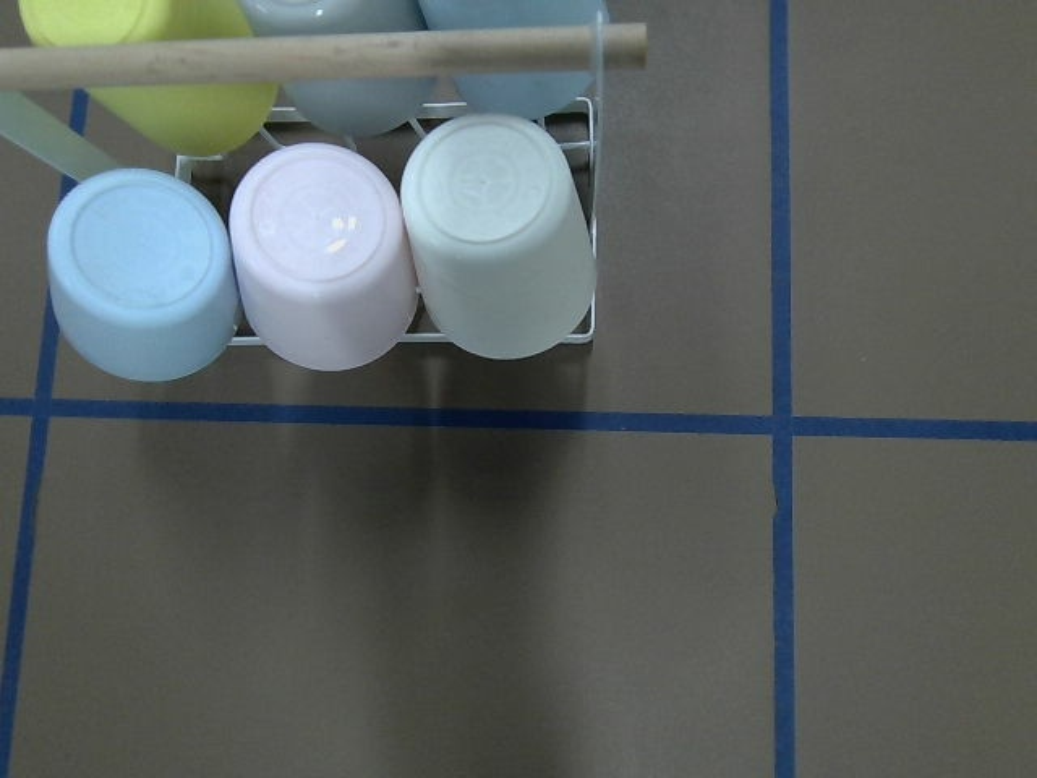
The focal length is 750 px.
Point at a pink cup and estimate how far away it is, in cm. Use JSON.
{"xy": [321, 250], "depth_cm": 24.8}
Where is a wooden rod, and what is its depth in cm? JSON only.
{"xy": [383, 55], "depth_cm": 23.8}
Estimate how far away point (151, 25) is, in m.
0.266
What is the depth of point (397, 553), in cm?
39.0
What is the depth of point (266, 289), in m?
0.249
